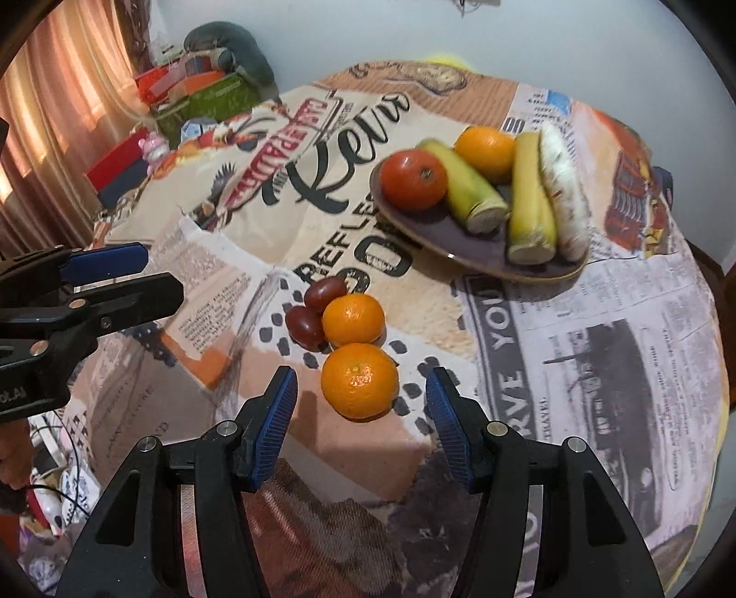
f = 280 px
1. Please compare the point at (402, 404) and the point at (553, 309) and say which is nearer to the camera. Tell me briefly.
Pretty sure it's the point at (402, 404).
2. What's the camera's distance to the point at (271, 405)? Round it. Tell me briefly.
The camera is 9 centimetres from the point at (271, 405).
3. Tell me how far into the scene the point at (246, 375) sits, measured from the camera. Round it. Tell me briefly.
The depth is 15 centimetres.
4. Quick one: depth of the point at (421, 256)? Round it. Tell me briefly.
Its depth is about 20 centimetres.
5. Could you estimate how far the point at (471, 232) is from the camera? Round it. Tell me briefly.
Somewhere near 19 centimetres.
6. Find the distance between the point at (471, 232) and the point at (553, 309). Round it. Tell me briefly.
It's about 8 centimetres.
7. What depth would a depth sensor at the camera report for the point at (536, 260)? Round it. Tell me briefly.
It's 16 centimetres away.
